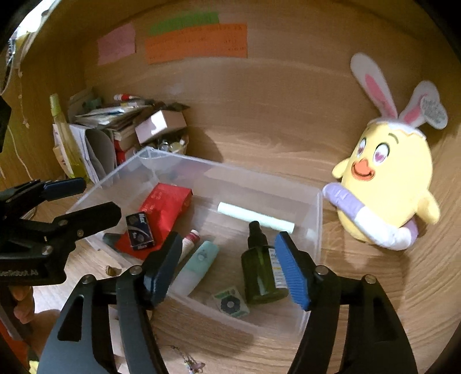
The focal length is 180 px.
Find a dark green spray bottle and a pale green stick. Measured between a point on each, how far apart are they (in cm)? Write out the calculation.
Dark green spray bottle: pixel (260, 276), depth ≈ 14.5 cm
Pale green stick: pixel (253, 217), depth ≈ 23.4 cm
Difference in the image plane ≈ 4.2 cm
Depth difference = 23.4 - 14.5 = 8.9 cm
Total distance = √(difference in the image plane² + depth difference²) = √(4.2² + 8.9²) = 9.8 cm
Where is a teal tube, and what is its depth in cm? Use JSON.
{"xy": [198, 264], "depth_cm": 18.1}
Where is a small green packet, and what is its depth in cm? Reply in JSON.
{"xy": [230, 303], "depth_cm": 14.8}
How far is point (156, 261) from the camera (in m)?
0.080
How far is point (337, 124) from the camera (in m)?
0.245
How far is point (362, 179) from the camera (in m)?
0.173
